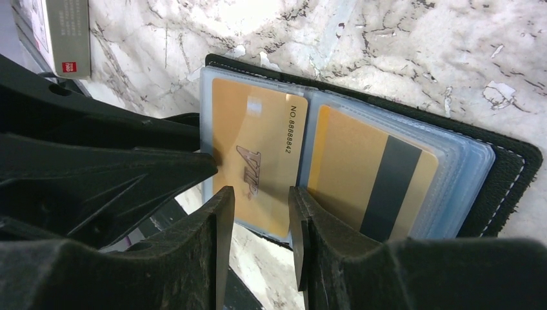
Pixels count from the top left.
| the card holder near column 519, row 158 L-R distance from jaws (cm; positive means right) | 8.2 |
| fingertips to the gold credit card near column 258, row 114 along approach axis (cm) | 2.7 |
